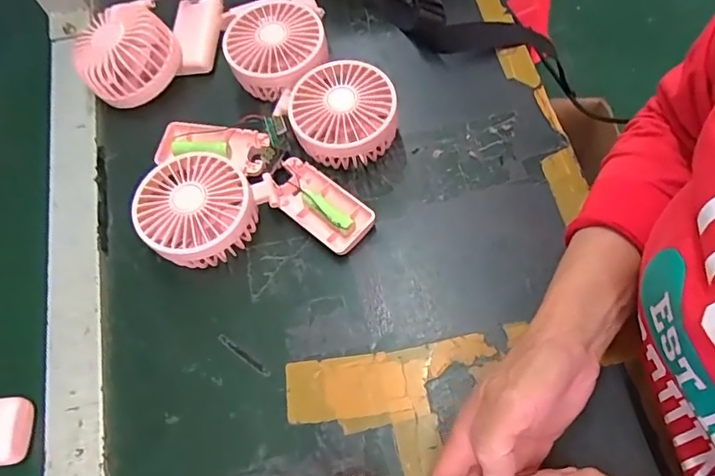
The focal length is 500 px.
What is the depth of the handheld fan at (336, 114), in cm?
42.7
